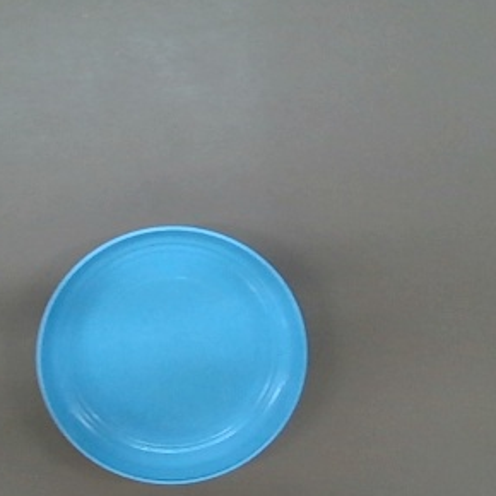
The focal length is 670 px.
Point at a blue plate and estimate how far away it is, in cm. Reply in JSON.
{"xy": [173, 346], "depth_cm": 50.2}
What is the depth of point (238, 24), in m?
0.456
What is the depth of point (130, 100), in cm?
46.4
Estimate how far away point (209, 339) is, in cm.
50.2
